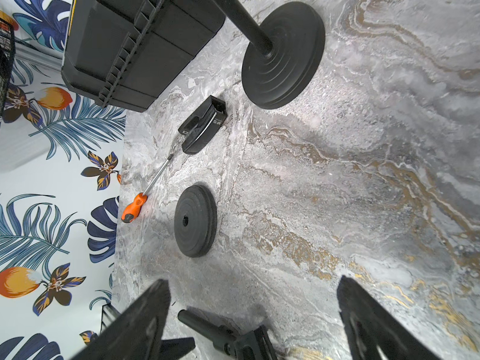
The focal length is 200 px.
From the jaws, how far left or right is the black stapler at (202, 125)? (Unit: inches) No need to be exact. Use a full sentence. For the fingers to line up with the black stapler at (202, 125), the hand should shift 3 in left.
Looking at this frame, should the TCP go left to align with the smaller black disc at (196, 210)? Yes
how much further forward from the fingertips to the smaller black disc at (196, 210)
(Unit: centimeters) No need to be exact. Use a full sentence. The remaining forward travel before the fingers are even with the smaller black disc at (196, 210) is 20 cm.
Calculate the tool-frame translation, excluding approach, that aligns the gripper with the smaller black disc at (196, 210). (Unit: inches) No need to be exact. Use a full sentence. The in-plane displacement from the gripper axis to the smaller black disc at (196, 210) amounts to 4 in left and 4 in down.
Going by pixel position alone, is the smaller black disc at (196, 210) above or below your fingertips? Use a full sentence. In the image, the smaller black disc at (196, 210) is above the fingertips.
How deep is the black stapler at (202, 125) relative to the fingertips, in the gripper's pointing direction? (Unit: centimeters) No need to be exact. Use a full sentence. Projected onto the approach axis, the distance from the fingertips to the black stapler at (202, 125) comes to 25 cm.
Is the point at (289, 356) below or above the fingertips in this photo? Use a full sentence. The point at (289, 356) appears below the fingertips in the photo.
